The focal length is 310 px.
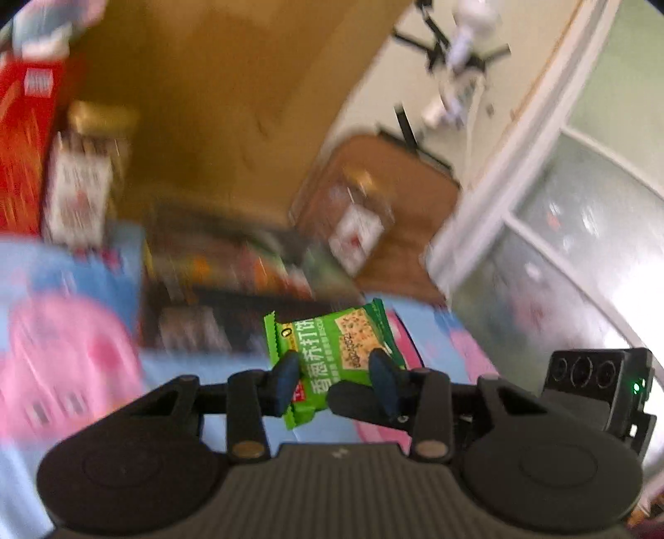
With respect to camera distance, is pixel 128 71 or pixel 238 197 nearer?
pixel 128 71

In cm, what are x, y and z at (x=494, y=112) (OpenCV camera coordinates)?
(34.9, -38.8, 55.6)

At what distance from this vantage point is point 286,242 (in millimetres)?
341

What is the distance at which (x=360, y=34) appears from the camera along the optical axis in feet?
1.147

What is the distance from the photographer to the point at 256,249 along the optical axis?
0.953 feet

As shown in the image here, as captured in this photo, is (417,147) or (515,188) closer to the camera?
(417,147)

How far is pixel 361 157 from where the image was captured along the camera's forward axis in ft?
1.609

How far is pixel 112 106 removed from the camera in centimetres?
26.9

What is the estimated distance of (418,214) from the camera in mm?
636

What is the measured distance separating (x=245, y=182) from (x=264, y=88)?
0.151 meters

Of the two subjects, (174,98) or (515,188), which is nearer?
(174,98)

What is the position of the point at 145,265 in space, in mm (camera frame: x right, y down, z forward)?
(-132, -13, 180)

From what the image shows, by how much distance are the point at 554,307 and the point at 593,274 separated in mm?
111

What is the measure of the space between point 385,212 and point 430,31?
345mm

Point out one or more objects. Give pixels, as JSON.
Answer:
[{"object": "blue-and-pink cartoon sheet", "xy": [62, 352]}]

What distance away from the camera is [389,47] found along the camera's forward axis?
1.262 ft

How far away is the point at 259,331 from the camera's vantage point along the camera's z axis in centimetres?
25.6

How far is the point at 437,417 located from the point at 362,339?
0.083 metres
